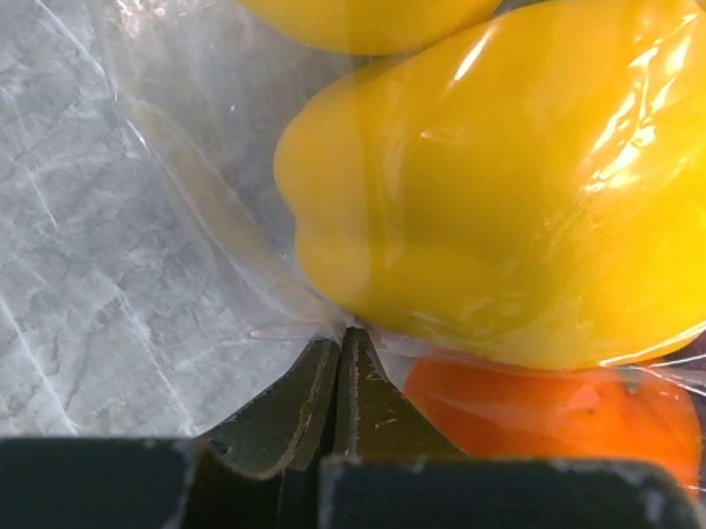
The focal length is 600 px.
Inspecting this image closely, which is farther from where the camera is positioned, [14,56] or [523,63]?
[14,56]

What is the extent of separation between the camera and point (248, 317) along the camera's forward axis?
185 mm

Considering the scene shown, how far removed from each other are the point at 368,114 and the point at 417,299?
39mm

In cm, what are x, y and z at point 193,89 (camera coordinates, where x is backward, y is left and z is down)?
(-15.5, 4.1, -4.4)

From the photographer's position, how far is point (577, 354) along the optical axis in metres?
0.123

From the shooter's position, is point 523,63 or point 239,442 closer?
point 239,442

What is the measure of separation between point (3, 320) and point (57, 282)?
22 millimetres

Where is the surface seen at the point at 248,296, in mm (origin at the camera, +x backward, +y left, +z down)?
(-181, 31, 9)

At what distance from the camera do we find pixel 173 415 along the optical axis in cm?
20.2

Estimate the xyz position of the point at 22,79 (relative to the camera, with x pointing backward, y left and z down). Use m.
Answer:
(-0.151, 0.082, -0.046)

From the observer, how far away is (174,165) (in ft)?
0.535

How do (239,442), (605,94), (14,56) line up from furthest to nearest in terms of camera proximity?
(14,56) → (605,94) → (239,442)

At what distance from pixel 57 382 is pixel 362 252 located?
12.2cm

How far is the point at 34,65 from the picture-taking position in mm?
150

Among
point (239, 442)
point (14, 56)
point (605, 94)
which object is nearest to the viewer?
point (239, 442)

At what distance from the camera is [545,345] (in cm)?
12.2

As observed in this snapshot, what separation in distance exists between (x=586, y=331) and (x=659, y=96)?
46mm

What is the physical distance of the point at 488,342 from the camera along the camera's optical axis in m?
0.126

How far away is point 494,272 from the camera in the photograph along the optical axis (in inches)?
4.59

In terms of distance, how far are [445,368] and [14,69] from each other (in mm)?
128

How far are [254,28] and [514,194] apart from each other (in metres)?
0.081

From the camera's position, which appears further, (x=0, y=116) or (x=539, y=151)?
(x=0, y=116)

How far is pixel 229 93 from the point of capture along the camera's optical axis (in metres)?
0.155
